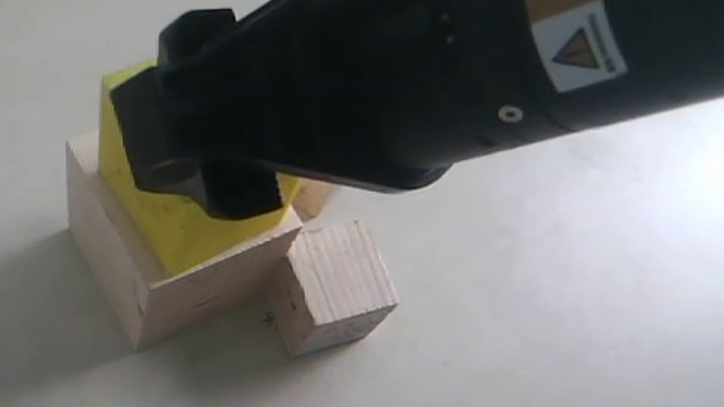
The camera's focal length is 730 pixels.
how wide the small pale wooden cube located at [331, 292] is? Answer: roughly 6.3 cm
